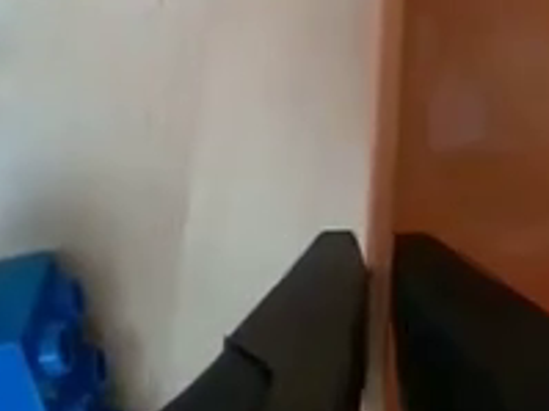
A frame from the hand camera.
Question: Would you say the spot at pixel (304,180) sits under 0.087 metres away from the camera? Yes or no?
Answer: no

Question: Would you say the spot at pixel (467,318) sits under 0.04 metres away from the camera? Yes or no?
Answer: no

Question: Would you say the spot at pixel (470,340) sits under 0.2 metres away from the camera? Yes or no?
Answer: yes

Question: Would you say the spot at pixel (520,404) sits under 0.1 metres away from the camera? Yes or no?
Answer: yes

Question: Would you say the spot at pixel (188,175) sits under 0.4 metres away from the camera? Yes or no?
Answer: yes

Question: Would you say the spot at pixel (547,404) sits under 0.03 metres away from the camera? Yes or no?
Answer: no

